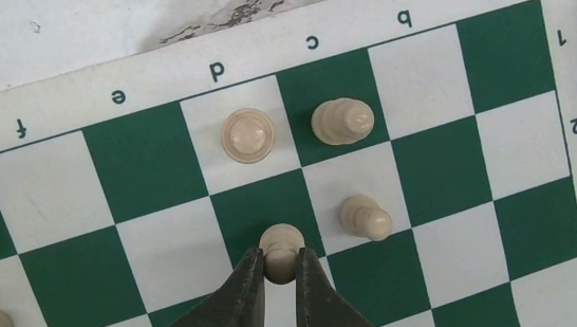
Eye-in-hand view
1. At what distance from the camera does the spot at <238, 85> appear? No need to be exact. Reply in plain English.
Its depth is about 175 millimetres.
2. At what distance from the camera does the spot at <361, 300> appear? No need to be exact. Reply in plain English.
I'd say 185 millimetres.
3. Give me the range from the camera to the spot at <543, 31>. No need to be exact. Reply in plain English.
Depth: 186 millimetres.
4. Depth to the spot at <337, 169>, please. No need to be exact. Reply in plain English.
The camera is 181 millimetres from the spot at <337, 169>.
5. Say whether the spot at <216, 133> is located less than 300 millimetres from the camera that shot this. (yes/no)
Yes.
